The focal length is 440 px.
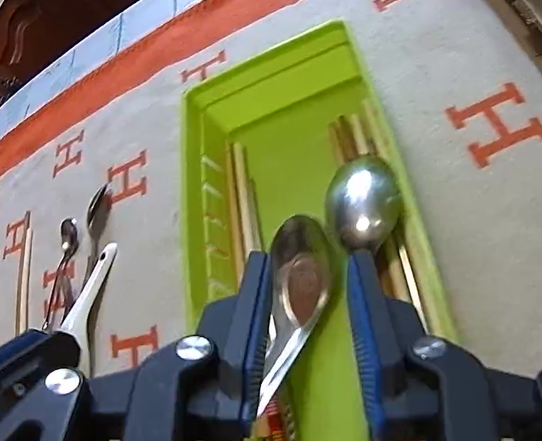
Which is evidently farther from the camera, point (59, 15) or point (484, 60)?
point (59, 15)

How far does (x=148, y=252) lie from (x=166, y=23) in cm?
26.0

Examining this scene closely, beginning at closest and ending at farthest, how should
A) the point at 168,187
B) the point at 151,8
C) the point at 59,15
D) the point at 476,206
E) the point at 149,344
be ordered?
the point at 476,206, the point at 149,344, the point at 168,187, the point at 151,8, the point at 59,15

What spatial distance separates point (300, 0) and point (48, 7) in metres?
0.916

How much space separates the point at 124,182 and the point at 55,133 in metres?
0.172

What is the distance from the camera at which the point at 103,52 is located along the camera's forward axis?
0.478 metres

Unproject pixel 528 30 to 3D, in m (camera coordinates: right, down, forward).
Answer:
(0.638, -0.454, 0.864)

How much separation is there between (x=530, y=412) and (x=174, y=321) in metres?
0.230

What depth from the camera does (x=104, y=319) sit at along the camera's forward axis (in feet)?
0.977

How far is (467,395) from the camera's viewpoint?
2.64 inches

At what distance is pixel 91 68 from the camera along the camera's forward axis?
47.4 cm

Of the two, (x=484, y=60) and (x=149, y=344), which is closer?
(x=484, y=60)

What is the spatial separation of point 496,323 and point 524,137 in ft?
0.331

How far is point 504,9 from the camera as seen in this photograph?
915 millimetres

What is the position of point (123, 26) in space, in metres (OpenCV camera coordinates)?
(-0.192, -0.235, 0.485)

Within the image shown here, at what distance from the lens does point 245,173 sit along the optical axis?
27.7 centimetres

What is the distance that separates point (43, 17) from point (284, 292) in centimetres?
104.8

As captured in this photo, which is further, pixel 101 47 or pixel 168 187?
pixel 101 47

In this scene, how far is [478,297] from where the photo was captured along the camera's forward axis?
187 mm

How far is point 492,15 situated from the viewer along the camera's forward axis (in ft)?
0.821

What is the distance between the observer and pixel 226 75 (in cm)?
26.7

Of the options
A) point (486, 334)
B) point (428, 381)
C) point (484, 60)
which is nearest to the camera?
point (428, 381)

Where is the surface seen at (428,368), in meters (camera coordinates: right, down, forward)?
(0.029, 0.029, 0.076)
